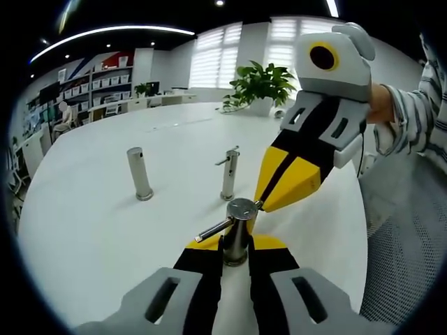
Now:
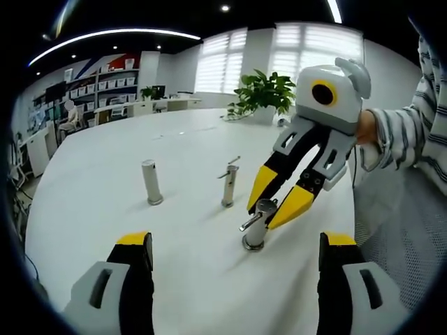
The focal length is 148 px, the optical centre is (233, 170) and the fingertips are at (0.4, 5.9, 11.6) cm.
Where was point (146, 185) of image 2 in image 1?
[133, 177]
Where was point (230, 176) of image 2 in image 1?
[229, 163]
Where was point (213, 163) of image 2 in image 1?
[209, 155]
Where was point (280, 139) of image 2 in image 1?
[287, 118]
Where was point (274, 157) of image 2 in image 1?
[283, 135]
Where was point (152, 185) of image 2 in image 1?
[140, 176]
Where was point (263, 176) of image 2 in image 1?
[272, 158]
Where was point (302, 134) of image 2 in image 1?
[311, 109]
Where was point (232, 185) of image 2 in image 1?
[232, 175]
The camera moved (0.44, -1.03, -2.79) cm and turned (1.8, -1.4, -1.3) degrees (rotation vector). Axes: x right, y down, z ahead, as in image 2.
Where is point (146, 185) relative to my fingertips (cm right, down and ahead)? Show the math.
Match in image 1: (133, 177)
Lens distortion: too large to triangulate
Depth ≈ 18.0 cm
Right of the camera ≈ -12.1 cm
Down from the camera ≈ 2.1 cm
From the fingertips = (right, down, depth) - fingertips = (-12.1, 2.1, 18.0) - (0.4, 5.9, 11.6) = (-12.5, -3.8, 6.4) cm
Is that point where the fingertips would close? no
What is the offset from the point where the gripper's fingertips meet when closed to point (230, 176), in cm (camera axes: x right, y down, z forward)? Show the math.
Match in image 1: (229, 163)
Lens distortion: small
Corrected for the turn = (229, 163) rotated by (-1.8, 1.4, 1.3) degrees = (233, 168)
Disparity in y = 168 - 176 = -8 px, too small to triangulate
Depth ≈ 19.1 cm
Right of the camera = (x - centre x) · depth / focal length = (230 - 233) · 19.1 / 148 = -0.4 cm
Down from the camera = (y - centre y) · depth / focal length = (176 - 170) · 19.1 / 148 = 0.8 cm
From the fingertips = (right, down, depth) - fingertips = (-0.4, 0.8, 19.1) - (0.4, 5.9, 11.6) = (-0.8, -5.1, 7.5) cm
Is that point where the fingertips would close? no
